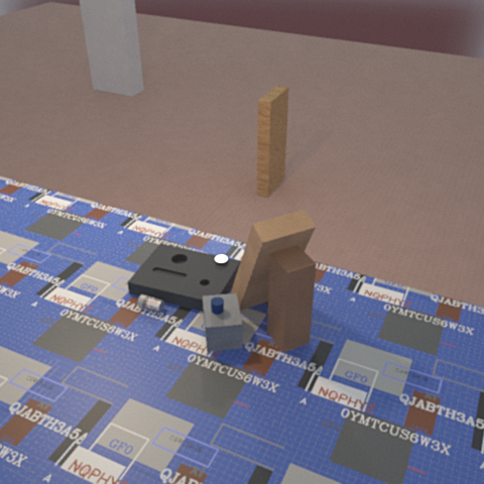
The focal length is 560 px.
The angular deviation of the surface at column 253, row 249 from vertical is 1 degree.
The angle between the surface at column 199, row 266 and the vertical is 90 degrees.
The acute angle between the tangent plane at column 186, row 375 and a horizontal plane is 0 degrees.
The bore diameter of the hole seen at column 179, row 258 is 0.037 metres.
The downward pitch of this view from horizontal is 35 degrees.
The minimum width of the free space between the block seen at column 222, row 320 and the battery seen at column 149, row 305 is 0.091 metres.
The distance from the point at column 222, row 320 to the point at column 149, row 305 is 0.185 metres.
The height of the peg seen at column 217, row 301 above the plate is 0.023 metres.
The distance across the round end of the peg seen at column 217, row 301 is 0.025 metres.
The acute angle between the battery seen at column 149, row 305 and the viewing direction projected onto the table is 67 degrees.
